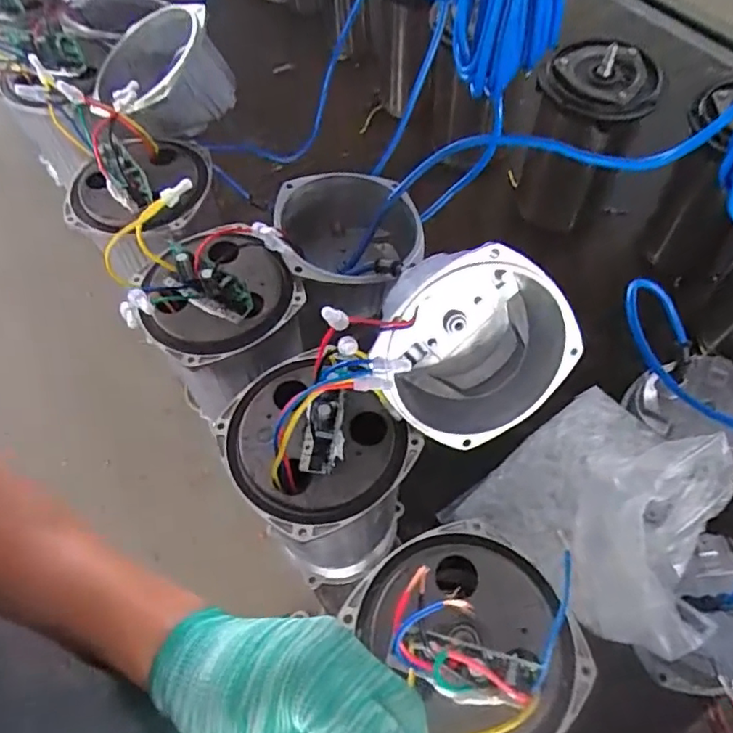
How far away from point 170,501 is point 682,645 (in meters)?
1.341

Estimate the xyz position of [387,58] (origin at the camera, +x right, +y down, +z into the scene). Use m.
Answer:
(0.034, -0.511, 0.944)

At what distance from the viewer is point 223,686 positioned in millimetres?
270

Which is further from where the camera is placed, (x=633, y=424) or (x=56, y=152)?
(x=56, y=152)

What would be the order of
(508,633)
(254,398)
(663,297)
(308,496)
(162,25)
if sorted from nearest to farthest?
(508,633), (308,496), (254,398), (663,297), (162,25)

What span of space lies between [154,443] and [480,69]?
1.281 meters

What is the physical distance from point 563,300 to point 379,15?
2.308 feet

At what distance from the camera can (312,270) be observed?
47.8cm

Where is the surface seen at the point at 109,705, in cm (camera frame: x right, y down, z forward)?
(-12.8, 16.9, 27.4)

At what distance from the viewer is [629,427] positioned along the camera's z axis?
578 millimetres

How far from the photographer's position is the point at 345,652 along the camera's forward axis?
0.903 ft

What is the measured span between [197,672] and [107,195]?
17.55 inches

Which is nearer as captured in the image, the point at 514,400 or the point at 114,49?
the point at 514,400

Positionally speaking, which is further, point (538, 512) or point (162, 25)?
point (162, 25)

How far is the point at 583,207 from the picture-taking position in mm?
782

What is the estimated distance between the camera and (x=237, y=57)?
965 millimetres

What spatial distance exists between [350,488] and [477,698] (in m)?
0.146

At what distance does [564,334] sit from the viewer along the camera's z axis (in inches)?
15.50

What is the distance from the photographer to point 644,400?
603mm

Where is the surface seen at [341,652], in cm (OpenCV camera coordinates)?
(-1.3, 14.2, 27.4)

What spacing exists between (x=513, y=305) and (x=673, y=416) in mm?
253

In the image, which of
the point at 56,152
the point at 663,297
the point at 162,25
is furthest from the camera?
the point at 56,152

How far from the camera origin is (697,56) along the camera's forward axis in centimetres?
94.5
